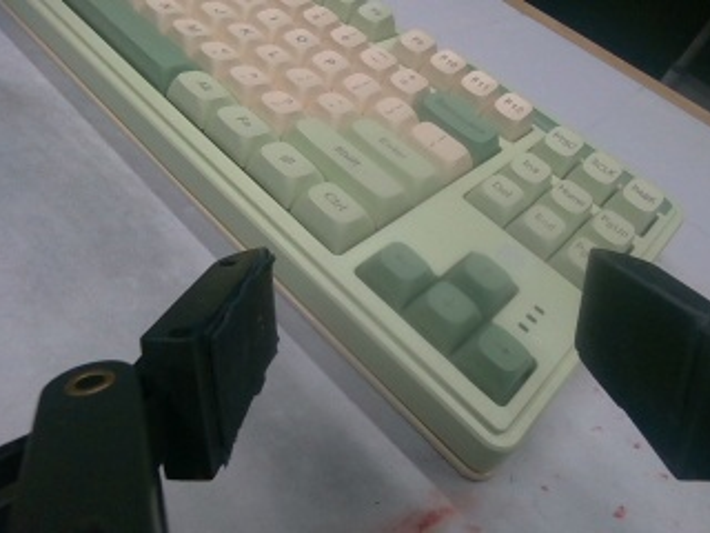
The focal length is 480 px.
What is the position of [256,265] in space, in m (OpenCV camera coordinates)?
(-0.018, 0.000, 0.093)

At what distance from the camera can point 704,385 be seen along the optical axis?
0.067 meters

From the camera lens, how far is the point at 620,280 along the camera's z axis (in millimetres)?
86

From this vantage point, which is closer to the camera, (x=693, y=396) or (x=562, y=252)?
(x=693, y=396)

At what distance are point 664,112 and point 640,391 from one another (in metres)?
0.345

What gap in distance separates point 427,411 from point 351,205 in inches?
2.63

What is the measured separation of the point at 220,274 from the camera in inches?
3.48

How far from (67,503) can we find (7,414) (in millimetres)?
93

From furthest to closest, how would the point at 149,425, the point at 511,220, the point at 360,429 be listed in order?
the point at 511,220 > the point at 360,429 > the point at 149,425

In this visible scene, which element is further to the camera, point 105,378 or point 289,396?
point 289,396

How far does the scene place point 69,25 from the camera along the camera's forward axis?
7.79 inches

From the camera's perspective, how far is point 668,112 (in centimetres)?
34.2

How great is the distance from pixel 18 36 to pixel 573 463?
27.7 centimetres

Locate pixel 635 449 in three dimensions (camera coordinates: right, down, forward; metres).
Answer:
(0.093, 0.061, 0.153)

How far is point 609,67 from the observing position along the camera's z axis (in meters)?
0.370

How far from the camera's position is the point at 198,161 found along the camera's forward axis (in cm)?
16.6

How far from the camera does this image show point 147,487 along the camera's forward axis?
5.1 cm

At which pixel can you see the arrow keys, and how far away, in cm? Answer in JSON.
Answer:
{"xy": [447, 312], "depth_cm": 13.4}
